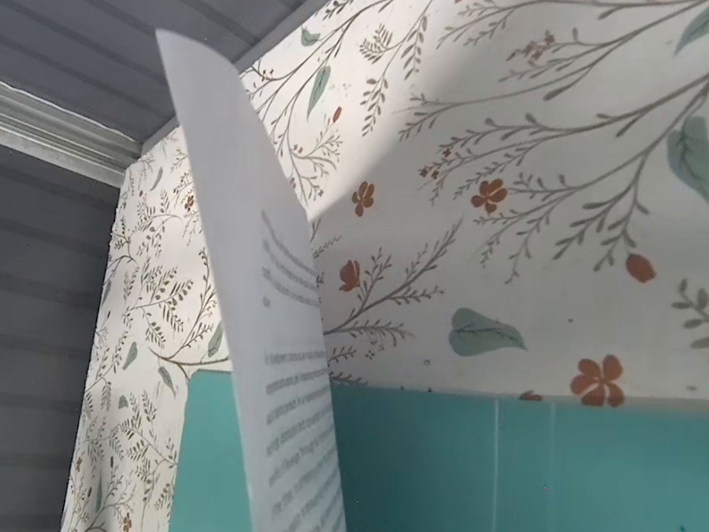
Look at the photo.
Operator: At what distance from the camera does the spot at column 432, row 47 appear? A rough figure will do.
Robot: 28 cm
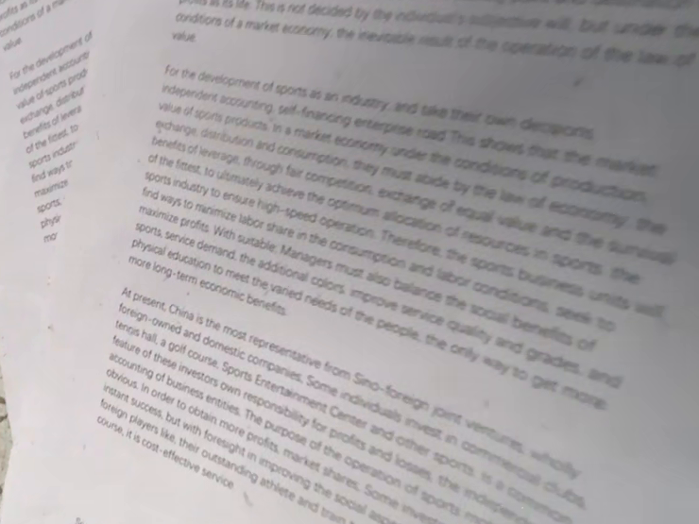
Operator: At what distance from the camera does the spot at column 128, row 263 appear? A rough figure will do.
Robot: 21 cm
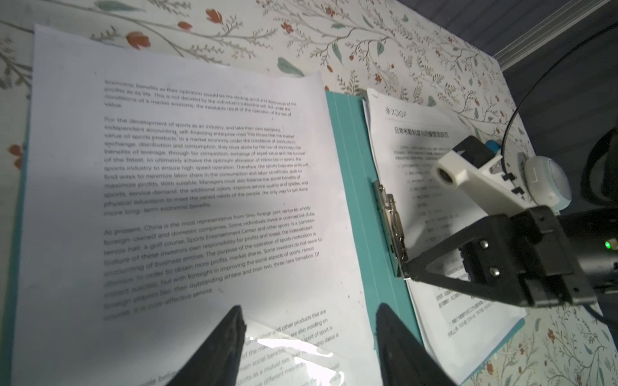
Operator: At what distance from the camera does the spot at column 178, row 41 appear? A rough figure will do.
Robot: 18 cm
